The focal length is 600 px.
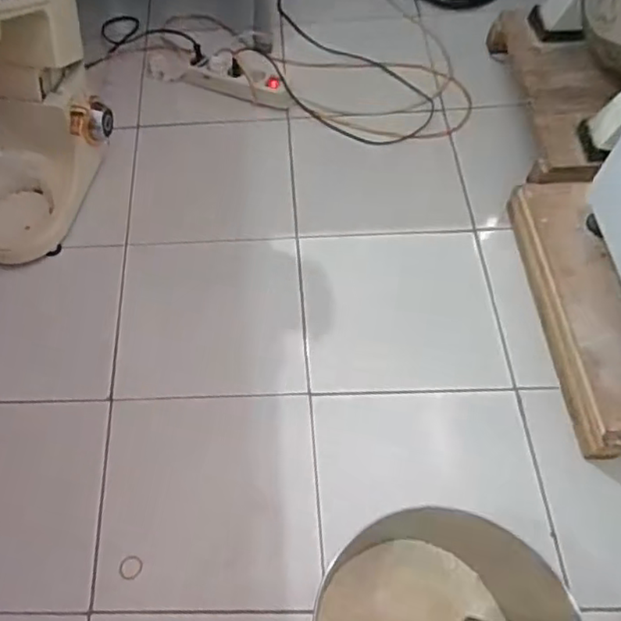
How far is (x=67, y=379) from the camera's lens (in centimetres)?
104.3

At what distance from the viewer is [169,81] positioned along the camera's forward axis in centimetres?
125.4

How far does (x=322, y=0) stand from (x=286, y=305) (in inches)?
33.62

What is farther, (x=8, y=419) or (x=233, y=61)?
(x=233, y=61)

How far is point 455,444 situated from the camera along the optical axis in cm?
88.0

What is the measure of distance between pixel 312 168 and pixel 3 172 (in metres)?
0.566

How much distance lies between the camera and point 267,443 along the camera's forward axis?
855mm

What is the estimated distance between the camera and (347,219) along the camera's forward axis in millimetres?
1118

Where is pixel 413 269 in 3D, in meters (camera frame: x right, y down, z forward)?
(0.140, -0.056, 0.896)

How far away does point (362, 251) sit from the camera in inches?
36.87

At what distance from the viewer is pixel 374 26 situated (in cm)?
140.4

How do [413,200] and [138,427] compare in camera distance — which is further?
[413,200]

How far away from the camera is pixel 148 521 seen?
2.593 ft

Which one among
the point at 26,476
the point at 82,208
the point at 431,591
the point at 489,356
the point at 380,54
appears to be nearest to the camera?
the point at 431,591

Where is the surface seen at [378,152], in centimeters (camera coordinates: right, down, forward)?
(12.1, -29.7, 121.4)

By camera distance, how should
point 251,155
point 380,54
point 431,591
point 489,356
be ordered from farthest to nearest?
point 380,54
point 251,155
point 489,356
point 431,591

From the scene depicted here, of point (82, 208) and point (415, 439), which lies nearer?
point (415, 439)

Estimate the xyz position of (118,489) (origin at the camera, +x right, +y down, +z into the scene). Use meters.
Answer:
(-0.274, 0.255, 0.812)

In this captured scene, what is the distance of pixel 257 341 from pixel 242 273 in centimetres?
10.9

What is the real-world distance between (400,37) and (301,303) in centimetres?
72.0

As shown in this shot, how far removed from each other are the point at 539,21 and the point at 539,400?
0.758 m

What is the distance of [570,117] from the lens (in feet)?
3.795

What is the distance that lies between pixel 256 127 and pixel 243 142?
0.135ft
